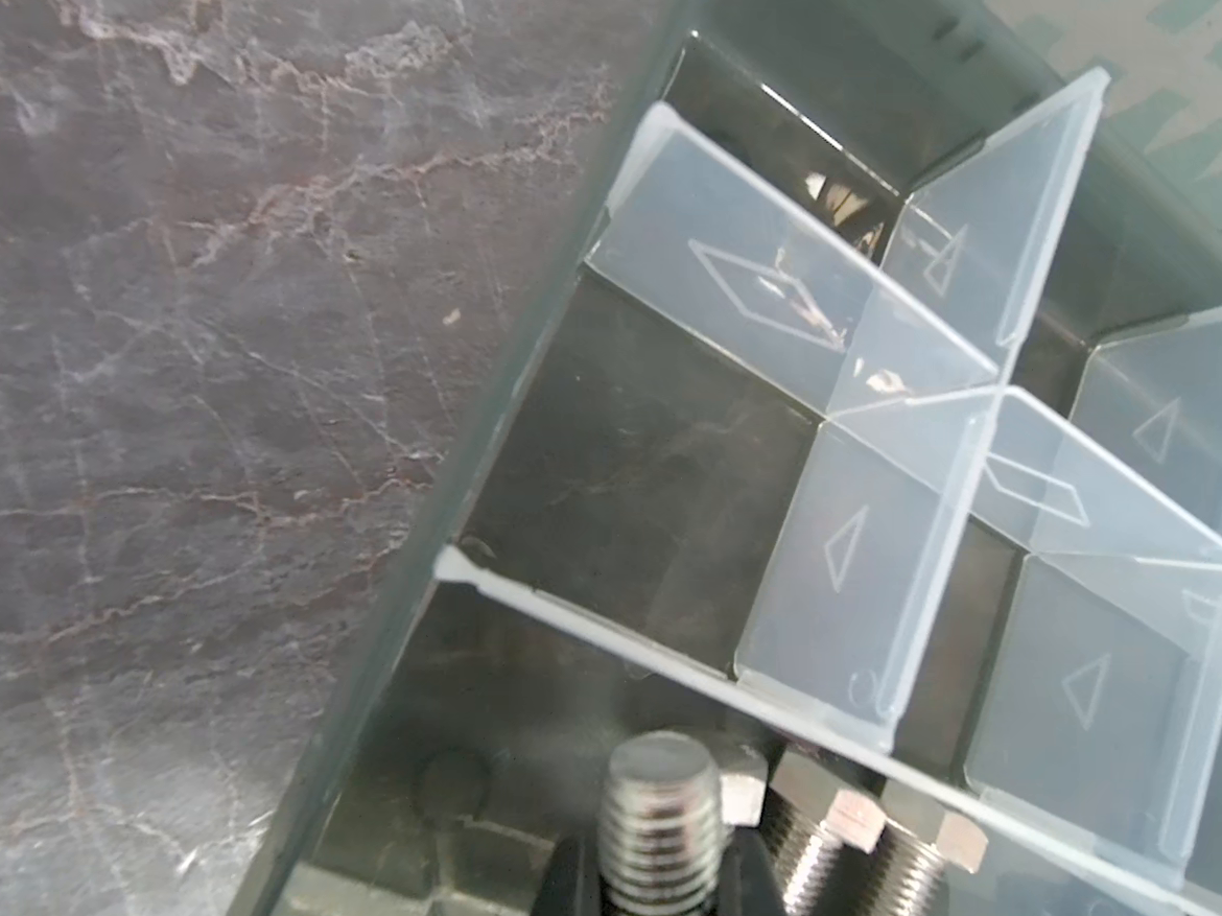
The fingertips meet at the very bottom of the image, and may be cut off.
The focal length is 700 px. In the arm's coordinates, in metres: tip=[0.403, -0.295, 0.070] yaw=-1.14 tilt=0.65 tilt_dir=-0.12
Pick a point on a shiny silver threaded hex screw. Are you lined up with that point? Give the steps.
Shiny silver threaded hex screw: pixel (659, 789)
Going straight down, the gripper lands at: (650, 887)
Error right in the picture ≈ -0.004 m
Error up in the picture ≈ 0.016 m
Picture right, in the arm's axes = (cos(yaw), sin(yaw)) = (cos(-1.14), sin(-1.14)) = (0.418, -0.909)
Picture up, in the arm's axes = (-sin(yaw), cos(yaw)) = (0.909, 0.418)
Move = error right × picture right + error up × picture up = -0.004 × (0.418, -0.909) + 0.016 × (0.909, 0.418) = (0.013, 0.010) m
Goal = tip + move = (0.403, -0.295) + (0.013, 0.010) = (0.416, -0.285) m
Distance to move = √(0.013² + 0.010²) = 0.016 m
Lined up (within 0.02 m)? 0.016 < 0.02, so yes
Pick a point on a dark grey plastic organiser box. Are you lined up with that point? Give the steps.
Dark grey plastic organiser box: pixel (335, 854)
Going straight down, the gripper lands at: (650, 887)
Error right in the picture ≈ -0.040 m
Error up in the picture ≈ -0.011 m (measured parallel to the ground, though from here the point appears above the landing spot)
Picture right, in the arm's axes = (cos(yaw), sin(yaw)) = (cos(-1.14), sin(-1.14)) = (0.418, -0.909)
Picture up, in the arm's axes = (-sin(yaw), cos(yaw)) = (0.909, 0.418)
Move = error right × picture right + error up × picture up = -0.040 × (0.418, -0.909) + (-0.011) × (0.909, 0.418) = (-0.027, 0.032) m
Goal = tip + move = (0.403, -0.295) + (-0.027, 0.032) = (0.376, -0.263) m
Distance to move = √((-0.027)² + 0.032²) = 0.042 m
Lined up (within 0.02 m)? 0.042 ≥ 0.02, so no
